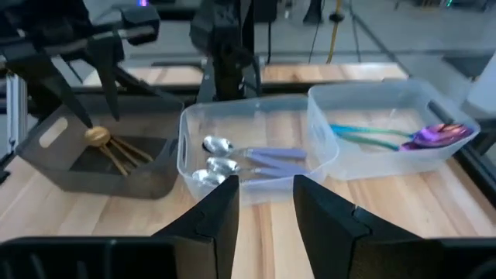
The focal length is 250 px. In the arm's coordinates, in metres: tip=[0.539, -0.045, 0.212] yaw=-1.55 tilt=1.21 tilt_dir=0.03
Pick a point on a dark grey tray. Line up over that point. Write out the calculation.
Dark grey tray: at (92, 177)
Spot straight below the gripper: below the picture
Offset right in the picture: about -0.209 m
Offset up in the picture: about 0.134 m
Picture right, in the arm's axes = (cos(yaw), sin(yaw)) = (cos(-1.55), sin(-1.55)) = (0.021, -1.000)
Picture up, in the arm's axes = (-sin(yaw), cos(yaw)) = (1.000, 0.021)
Move = offset right * picture right + offset up * picture up = -0.209 * (0.021, -1.000) + 0.134 * (1.000, 0.021) = (0.130, 0.212) m
Goal = tip + move = (0.539, -0.045) + (0.130, 0.212) = (0.669, 0.167) m
Distance to move = sqrt(0.130^2 + 0.212^2) = 0.249 m
Lined up already (within 0.02 m)? 0.249 >= 0.02, so no
